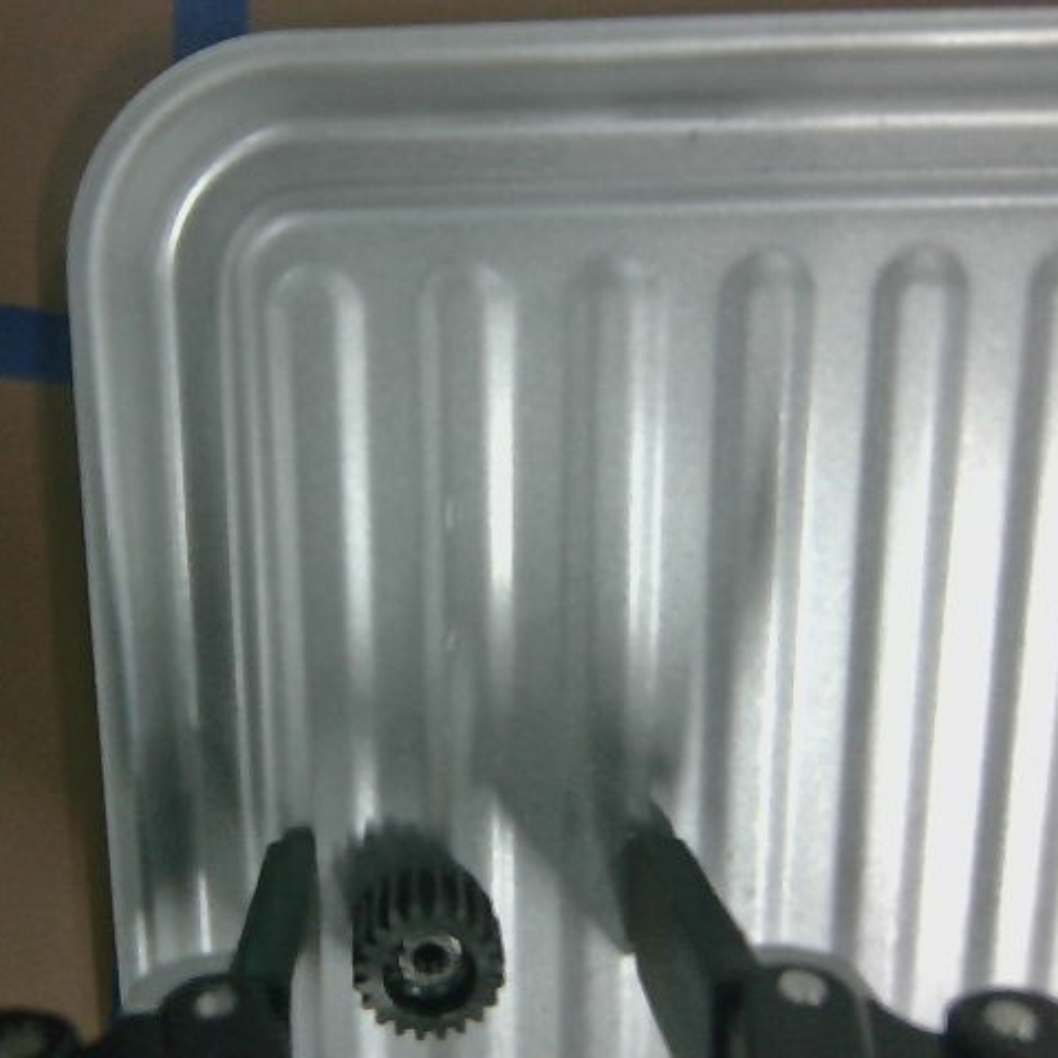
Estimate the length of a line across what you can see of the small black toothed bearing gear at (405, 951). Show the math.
True size ≈ 2.1 cm
Edges: (353, 951), (501, 951)
Size in pixels = 501 − 353 = 148 px
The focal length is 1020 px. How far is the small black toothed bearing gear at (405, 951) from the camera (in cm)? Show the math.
Distance = focal length × true size / size in pixels = 1020 × 2.1 / 148 = 14.5 cm
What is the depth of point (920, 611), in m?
0.146
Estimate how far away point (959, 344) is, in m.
0.139
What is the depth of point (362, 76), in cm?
12.6
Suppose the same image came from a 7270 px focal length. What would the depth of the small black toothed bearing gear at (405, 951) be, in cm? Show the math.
Distance = focal length × true size / size in pixels = 7270 × 2.1 / 148 = 103.2 cm
